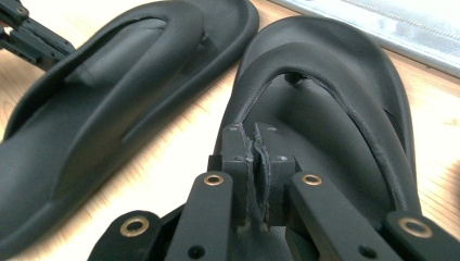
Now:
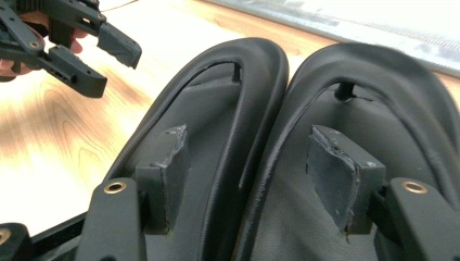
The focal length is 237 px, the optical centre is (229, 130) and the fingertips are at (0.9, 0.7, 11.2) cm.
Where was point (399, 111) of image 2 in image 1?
[345, 104]
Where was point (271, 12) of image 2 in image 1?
out of view
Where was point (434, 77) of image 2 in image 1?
[383, 59]
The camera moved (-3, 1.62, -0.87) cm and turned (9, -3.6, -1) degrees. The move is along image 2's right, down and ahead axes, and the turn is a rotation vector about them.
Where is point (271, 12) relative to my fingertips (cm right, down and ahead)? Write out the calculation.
Same point in image 1: out of view, so can't triangulate
Depth ~ 28.6 cm
Right of the camera = (x - centre x) * depth / focal length = (271 - 229) * 28.6 / 237 = 5.1 cm
Down from the camera = (y - centre y) * depth / focal length = (12 - 130) * 28.6 / 237 = -14.2 cm
Offset = (right, down, depth) - fingertips = (5.1, -14.2, 28.6) - (0.9, 0.7, 11.2) = (4.2, -14.9, 17.4) cm
Would the fingertips close on that exact spot? no
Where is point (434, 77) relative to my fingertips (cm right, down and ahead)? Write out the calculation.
Same point in image 1: (383, 59)
Lens distortion: small
Corrected for the turn = (383, 59) rotated by (-9, 3.6, 1) degrees = (400, 99)
Parallax in x = 400 - 434 = -34 px
Pixels from centre = 400 - 229 = 171 px
Depth = (focal length * move right - pixels from centre * move ahead) / parallax = (237 * (-3) - 171 * (-0.87)) / (-34) = (-711 - (-148.77)) / (-34) = -562.23 / (-34) = 16.5 cm
Right of the camera ~ 14.5 cm
Down from the camera ~ -3.7 cm
Offset = (right, down, depth) - fingertips = (14.5, -3.7, 16.5) - (0.9, 0.7, 11.2) = (13.6, -4.4, 5.3) cm
Would the fingertips close on that exact spot? no
